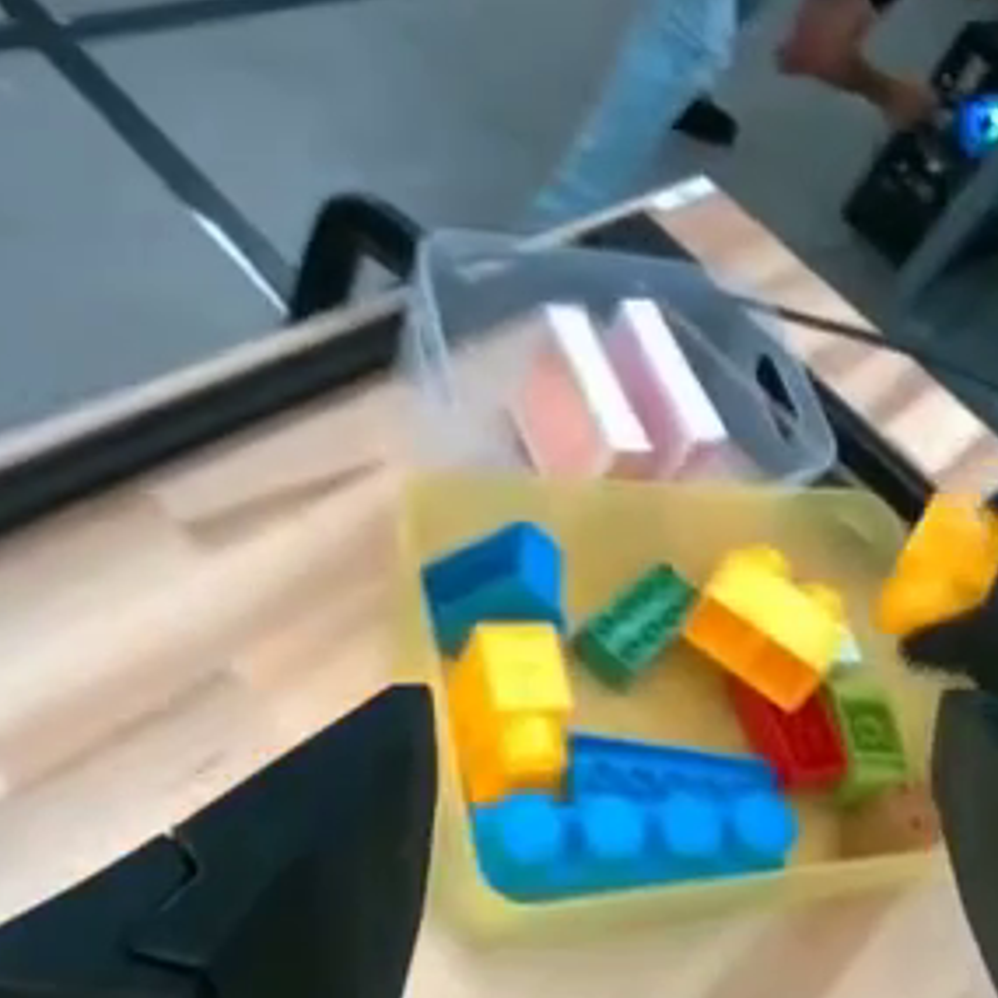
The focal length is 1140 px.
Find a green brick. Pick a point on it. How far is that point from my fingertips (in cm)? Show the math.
Where the fingertips would meet: pixel (700, 744), depth ≈ 11.0 cm
Green brick: pixel (625, 639), depth ≈ 51.4 cm
Ahead = object depth - fingertip depth = 51.4 - 11.0 = 40.4 cm
Right of the fingertips ≈ 0.3 cm
Down from the fingertips ≈ 2.3 cm
Straight-line distance = √(ahead² + right² + down²) = √(40.4² + 0.3² + 2.3²) = 40.5 cm
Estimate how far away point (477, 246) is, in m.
0.555
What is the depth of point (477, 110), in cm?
231.7
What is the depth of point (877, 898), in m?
0.509
